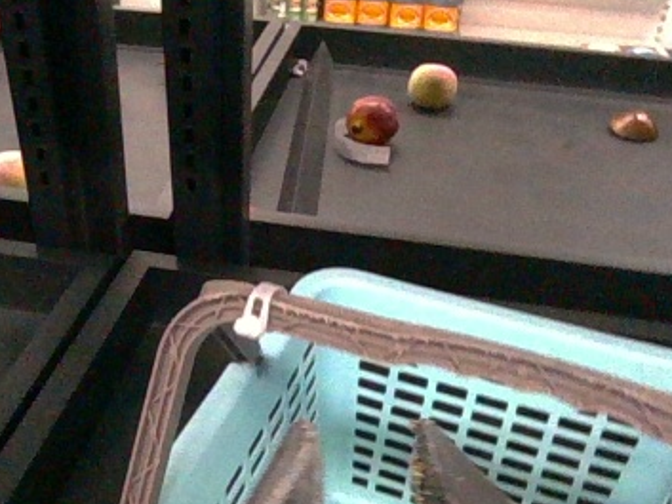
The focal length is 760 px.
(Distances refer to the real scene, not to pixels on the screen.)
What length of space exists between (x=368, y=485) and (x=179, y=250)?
0.32 meters

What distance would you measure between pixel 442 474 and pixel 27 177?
0.71m

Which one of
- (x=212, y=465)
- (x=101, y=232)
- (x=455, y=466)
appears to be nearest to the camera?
(x=455, y=466)

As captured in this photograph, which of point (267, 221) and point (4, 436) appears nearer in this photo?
point (4, 436)

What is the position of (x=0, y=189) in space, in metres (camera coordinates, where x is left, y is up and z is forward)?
(0.377, 0.071, 0.833)

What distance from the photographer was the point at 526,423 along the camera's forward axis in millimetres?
512

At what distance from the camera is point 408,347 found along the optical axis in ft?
0.94

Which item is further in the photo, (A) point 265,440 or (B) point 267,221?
(B) point 267,221

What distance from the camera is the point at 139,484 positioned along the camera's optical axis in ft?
1.04

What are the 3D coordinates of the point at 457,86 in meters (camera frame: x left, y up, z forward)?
(-0.228, 0.312, 1.468)

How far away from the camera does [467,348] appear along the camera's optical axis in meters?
0.28

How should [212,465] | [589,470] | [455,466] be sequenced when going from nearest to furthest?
[455,466] < [212,465] < [589,470]

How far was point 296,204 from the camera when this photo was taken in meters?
0.97

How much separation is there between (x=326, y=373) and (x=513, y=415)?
0.13 meters

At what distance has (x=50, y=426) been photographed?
55.0cm

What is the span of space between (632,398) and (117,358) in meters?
0.51

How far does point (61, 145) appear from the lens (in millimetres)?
702

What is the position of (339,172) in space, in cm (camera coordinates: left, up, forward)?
(-0.4, 11.5, 110.8)

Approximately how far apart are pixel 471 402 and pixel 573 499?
9.8cm

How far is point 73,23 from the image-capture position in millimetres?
662

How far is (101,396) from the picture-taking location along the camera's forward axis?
25.04 inches

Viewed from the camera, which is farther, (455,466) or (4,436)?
(4,436)

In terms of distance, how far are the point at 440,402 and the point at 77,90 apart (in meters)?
0.43
